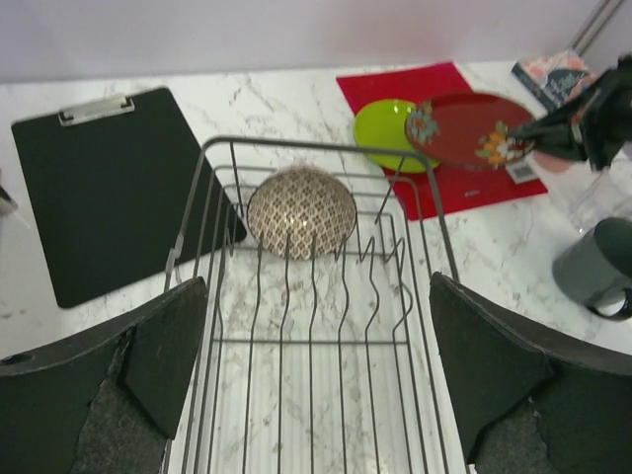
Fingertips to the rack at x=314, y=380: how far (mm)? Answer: 285
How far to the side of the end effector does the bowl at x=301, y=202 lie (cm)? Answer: left: 1.9
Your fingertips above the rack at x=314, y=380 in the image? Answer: yes
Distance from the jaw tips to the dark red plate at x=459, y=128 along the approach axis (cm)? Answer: 34.2
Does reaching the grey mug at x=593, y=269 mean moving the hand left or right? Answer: right
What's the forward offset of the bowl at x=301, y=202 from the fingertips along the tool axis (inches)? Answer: 8.1
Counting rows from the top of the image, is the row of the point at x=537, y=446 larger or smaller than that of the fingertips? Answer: larger
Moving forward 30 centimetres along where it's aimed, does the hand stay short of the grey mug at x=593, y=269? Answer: no
